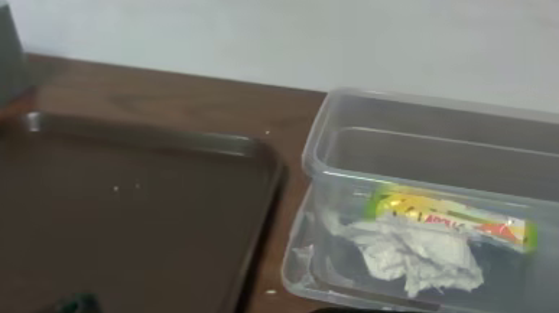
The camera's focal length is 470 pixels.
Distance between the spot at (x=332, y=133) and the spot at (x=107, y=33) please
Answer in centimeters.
42.6 centimetres

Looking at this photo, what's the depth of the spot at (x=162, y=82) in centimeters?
62.9 centimetres

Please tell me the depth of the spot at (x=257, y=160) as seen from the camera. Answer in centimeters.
46.3 centimetres

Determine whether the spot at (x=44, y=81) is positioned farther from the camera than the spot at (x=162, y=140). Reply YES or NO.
YES

